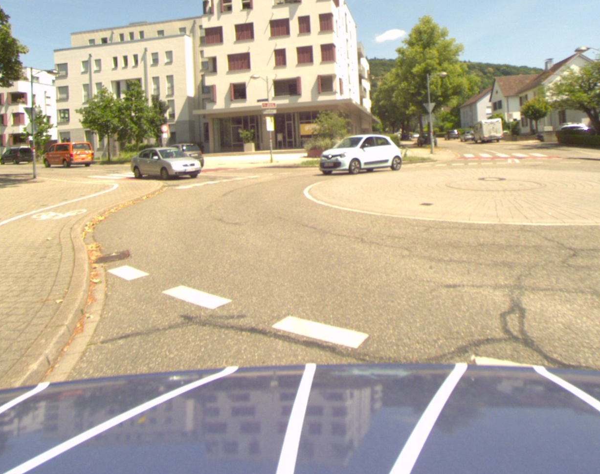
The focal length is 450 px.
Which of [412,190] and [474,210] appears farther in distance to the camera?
[412,190]

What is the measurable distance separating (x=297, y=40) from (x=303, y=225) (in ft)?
117

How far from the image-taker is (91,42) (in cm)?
5304

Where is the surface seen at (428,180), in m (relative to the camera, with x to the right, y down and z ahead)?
(4.10, -1.80, 14.03)

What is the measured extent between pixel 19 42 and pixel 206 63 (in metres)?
28.1

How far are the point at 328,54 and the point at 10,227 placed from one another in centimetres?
3447

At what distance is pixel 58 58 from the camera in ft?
173

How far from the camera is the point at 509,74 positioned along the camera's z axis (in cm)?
7151

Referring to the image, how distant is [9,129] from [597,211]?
2788 inches

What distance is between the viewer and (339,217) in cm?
919

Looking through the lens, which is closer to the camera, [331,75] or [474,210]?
[474,210]

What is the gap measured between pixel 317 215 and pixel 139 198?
675 cm

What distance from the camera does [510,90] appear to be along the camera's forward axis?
68.9 meters

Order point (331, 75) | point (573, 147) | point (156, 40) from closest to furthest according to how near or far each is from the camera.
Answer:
point (573, 147), point (331, 75), point (156, 40)

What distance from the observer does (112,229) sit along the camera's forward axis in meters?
9.43

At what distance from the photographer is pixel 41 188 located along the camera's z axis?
1914 cm

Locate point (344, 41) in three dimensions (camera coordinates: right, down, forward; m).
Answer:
(4.64, -20.20, 43.48)

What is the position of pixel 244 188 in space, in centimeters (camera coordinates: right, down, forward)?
(-187, -170, 1528)

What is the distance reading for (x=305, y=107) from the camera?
1577 inches

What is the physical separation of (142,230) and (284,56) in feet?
115

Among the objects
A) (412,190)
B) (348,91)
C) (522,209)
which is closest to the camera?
(522,209)

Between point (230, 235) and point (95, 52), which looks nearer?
point (230, 235)

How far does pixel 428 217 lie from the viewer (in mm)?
8597
